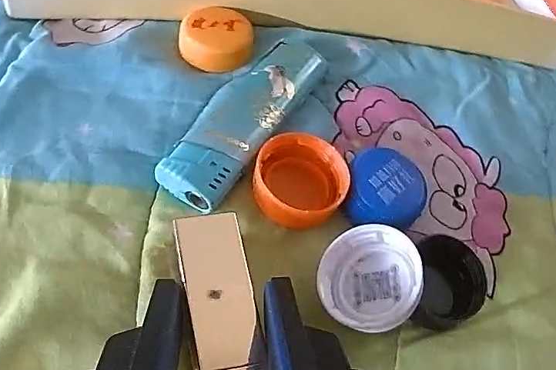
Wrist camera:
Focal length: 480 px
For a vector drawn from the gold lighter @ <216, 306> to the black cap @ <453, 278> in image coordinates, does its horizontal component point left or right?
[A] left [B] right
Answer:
B
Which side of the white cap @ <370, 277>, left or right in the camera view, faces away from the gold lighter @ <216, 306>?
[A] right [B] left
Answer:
A
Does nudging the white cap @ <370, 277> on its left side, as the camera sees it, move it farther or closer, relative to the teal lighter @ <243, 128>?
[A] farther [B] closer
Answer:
A
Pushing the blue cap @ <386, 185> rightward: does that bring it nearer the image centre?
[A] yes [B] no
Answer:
B
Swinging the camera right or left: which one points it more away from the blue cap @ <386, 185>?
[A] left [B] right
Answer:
A
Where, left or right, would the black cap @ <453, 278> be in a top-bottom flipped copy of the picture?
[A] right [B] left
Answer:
A
